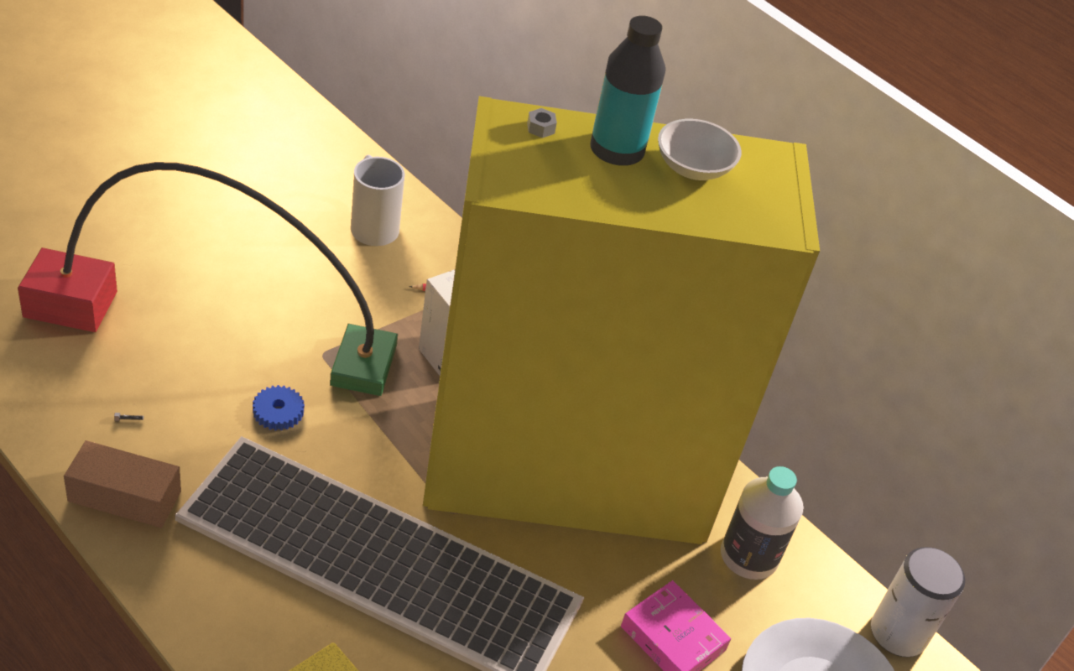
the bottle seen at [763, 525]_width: 0.07 meters.
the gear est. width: 0.06 meters.
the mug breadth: 0.06 meters.
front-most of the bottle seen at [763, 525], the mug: The bottle.
